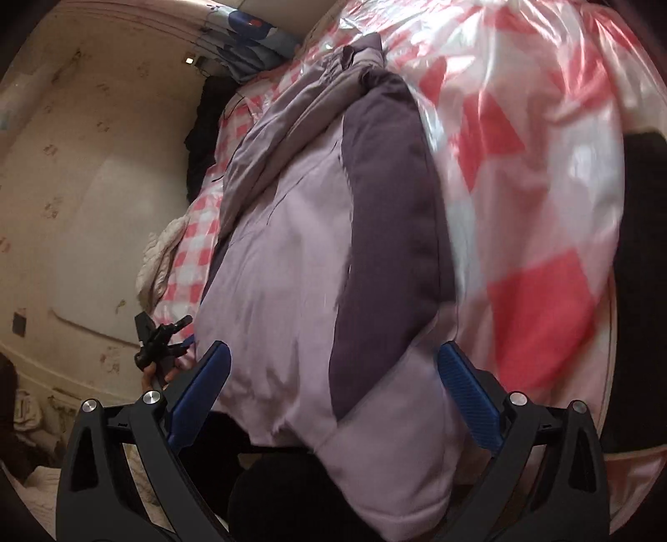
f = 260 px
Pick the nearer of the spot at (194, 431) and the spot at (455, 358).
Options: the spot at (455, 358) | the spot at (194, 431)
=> the spot at (194, 431)
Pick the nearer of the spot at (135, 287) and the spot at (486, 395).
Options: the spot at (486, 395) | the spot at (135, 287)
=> the spot at (486, 395)
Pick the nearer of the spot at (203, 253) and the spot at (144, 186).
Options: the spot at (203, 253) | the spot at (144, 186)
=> the spot at (203, 253)
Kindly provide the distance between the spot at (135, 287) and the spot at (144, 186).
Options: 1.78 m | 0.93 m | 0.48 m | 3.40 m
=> 0.48 m
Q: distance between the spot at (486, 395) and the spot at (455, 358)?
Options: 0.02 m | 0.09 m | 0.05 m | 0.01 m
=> 0.02 m
